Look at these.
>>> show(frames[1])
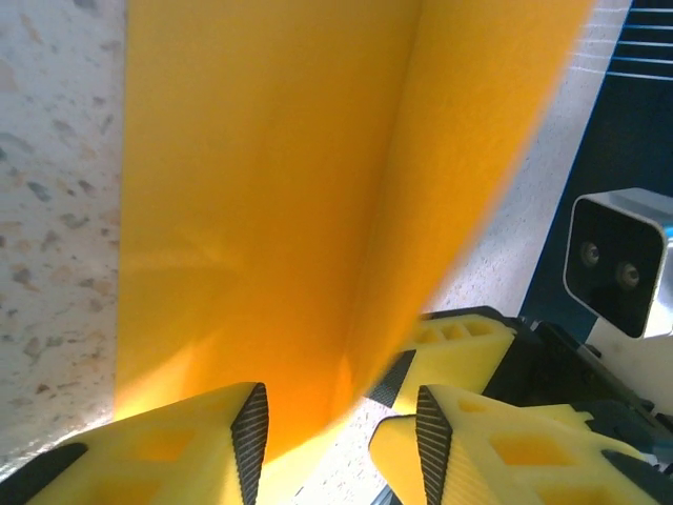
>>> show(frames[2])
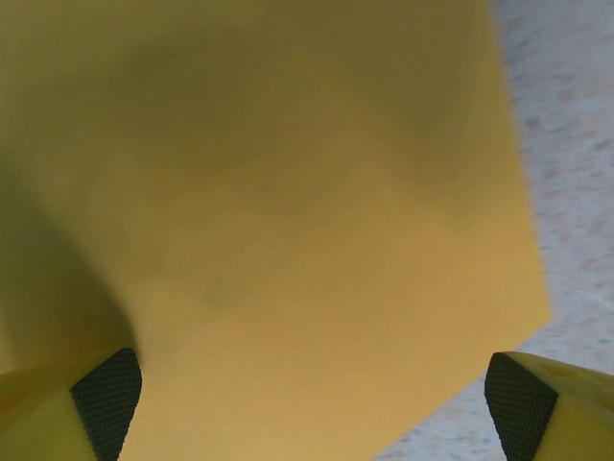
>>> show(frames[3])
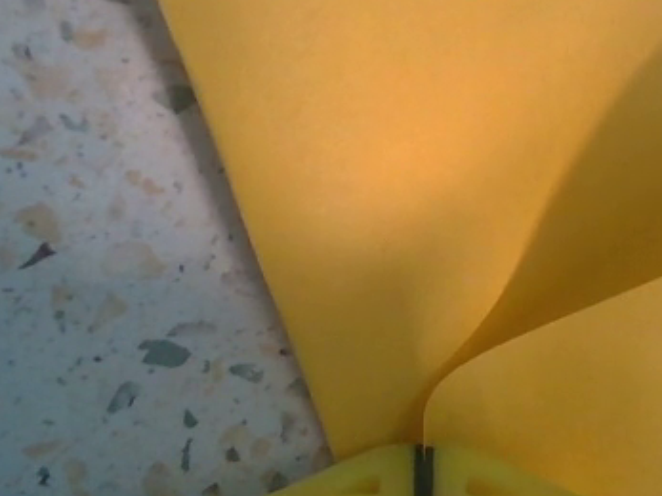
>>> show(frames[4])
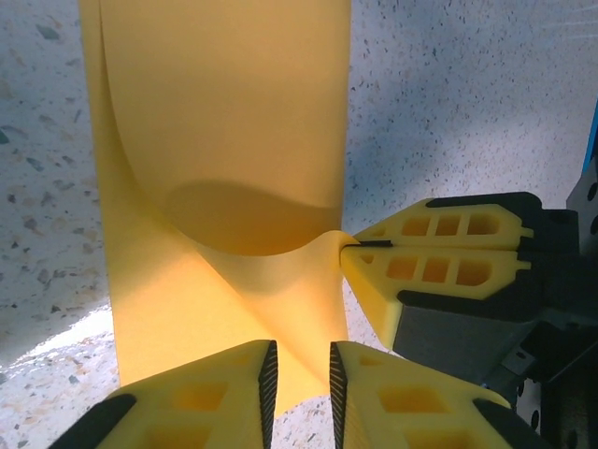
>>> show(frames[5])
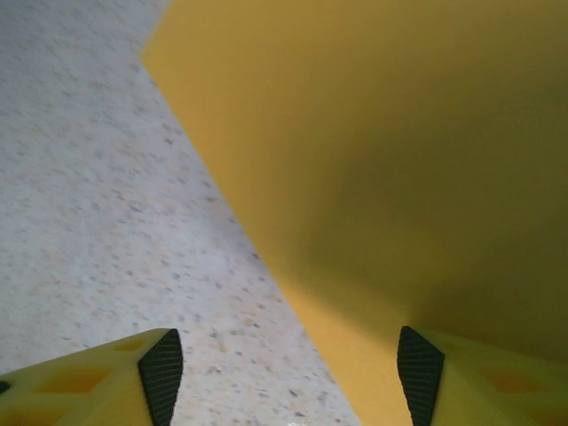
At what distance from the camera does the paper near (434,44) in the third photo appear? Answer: 3.3 inches or so.
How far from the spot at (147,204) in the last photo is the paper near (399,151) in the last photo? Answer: Roughly 4.4 inches in a straight line.
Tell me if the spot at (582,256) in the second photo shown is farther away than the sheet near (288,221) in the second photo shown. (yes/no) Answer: yes
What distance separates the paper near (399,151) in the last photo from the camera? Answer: Approximately 3.7 inches.
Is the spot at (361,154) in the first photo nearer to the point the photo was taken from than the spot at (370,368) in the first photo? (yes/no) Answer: yes
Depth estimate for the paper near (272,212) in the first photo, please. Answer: I'd say 4.3 inches.
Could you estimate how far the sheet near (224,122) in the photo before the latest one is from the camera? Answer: It's about 4.7 inches away.
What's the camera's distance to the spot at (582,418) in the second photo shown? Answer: Looks like 2.4 inches.
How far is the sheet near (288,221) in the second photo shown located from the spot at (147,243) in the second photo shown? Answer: About 1.4 inches apart.
